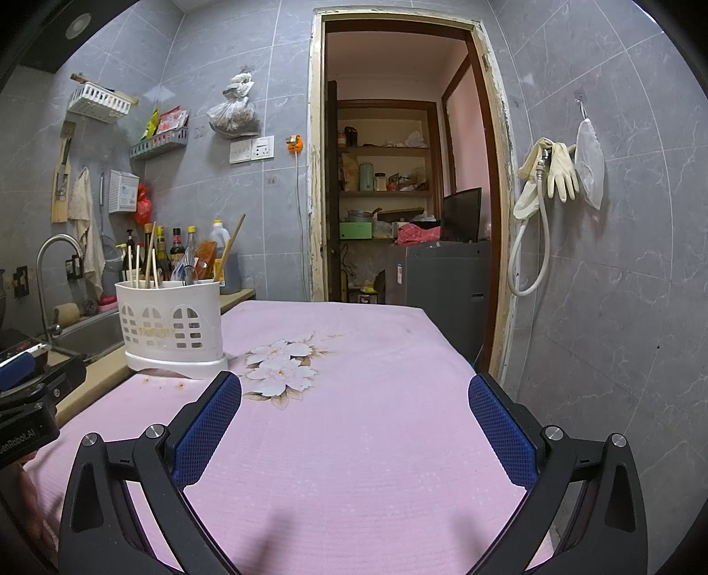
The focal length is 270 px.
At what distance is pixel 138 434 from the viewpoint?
18.5cm

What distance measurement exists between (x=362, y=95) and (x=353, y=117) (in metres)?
0.22

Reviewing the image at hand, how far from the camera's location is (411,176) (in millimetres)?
2054

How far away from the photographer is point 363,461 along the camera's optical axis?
0.19 m

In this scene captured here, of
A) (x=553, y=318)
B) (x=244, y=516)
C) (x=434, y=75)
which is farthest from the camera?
(x=434, y=75)

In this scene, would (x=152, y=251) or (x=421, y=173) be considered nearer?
(x=152, y=251)

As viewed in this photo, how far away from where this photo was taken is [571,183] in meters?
0.54

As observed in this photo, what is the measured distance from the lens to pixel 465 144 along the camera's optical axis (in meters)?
1.48

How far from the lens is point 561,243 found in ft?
2.30

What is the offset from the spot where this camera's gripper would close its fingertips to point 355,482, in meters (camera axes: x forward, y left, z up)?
(0.041, -0.002, -0.104)

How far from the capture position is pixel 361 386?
1.028 feet

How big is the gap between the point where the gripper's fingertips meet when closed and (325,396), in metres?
0.18

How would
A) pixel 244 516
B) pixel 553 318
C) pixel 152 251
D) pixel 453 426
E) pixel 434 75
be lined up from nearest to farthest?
pixel 244 516 < pixel 453 426 < pixel 152 251 < pixel 553 318 < pixel 434 75

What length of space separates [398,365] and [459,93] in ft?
6.25

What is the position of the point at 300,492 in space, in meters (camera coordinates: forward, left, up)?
(0.158, 0.037, -0.144)

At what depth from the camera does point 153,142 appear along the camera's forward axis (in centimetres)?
71.0

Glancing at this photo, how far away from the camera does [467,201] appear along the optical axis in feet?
4.40

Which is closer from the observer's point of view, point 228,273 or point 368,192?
point 228,273

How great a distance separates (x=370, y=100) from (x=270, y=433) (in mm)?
2391

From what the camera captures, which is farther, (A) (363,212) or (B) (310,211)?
(A) (363,212)

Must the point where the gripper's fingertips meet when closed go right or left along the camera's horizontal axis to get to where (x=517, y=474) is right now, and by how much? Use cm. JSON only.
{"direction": "right", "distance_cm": 5.2}

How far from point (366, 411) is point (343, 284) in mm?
1789

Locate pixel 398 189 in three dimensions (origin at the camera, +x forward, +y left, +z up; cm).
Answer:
(205.2, -38.4, 84.7)

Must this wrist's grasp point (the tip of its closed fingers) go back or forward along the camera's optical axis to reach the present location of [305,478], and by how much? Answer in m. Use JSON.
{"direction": "forward", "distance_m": 0.044}

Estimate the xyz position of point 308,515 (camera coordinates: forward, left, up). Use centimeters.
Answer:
(13.8, 2.9, -14.8)

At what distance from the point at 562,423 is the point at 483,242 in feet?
3.08

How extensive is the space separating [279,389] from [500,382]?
3.358 feet
